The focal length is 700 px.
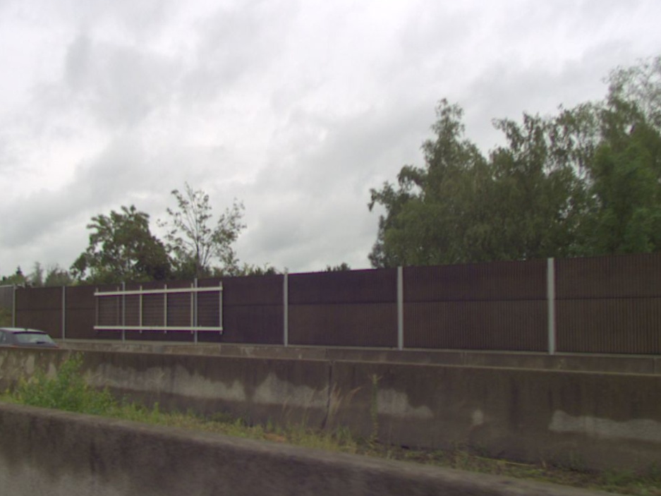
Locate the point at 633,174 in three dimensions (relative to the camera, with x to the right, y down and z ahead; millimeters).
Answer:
(13432, -3123, 33178)

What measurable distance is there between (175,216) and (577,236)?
33284 millimetres

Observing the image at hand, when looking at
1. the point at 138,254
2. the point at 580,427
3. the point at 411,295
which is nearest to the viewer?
the point at 580,427

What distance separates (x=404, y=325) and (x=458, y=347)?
2.46 meters

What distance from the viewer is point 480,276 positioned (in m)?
26.6

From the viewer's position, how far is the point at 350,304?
29889mm

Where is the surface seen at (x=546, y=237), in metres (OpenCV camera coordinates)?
(10.13, -0.43, 34.62)

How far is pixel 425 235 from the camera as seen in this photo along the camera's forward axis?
3668 centimetres

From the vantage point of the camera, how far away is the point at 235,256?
55.3 m

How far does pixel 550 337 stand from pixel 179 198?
4134 centimetres

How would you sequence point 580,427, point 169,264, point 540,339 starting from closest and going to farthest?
point 580,427
point 540,339
point 169,264

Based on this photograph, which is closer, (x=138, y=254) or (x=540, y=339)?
(x=540, y=339)

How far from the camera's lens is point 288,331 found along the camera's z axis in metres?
31.8

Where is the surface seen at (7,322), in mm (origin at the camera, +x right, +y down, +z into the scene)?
(-26667, 5861, 55729)

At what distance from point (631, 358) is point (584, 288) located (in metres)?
2.65

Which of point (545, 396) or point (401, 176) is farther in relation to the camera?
point (401, 176)

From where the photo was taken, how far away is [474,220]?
35772 millimetres

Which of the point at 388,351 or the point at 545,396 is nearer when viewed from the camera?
the point at 545,396

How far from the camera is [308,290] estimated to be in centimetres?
3132

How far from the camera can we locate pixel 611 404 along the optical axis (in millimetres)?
7104

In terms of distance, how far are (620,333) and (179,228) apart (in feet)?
137

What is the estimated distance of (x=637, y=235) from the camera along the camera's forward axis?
107ft

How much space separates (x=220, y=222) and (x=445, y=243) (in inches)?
1045
